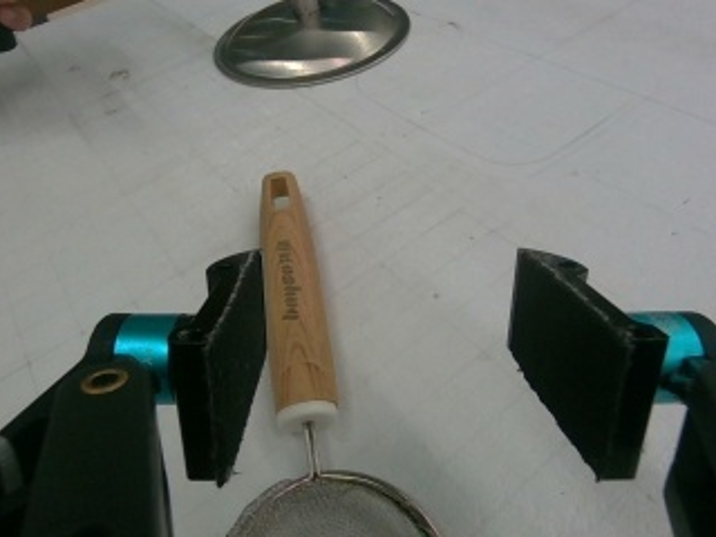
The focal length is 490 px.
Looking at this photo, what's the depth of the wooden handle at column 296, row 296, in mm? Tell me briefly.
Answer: Close to 179 mm.
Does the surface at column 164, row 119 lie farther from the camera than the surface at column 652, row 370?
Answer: yes
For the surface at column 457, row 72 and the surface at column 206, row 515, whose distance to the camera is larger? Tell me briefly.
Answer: Farther: the surface at column 457, row 72
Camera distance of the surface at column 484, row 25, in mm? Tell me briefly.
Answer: Estimated at 345 mm.
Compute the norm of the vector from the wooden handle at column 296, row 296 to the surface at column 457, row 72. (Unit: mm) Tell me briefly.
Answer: 204 mm
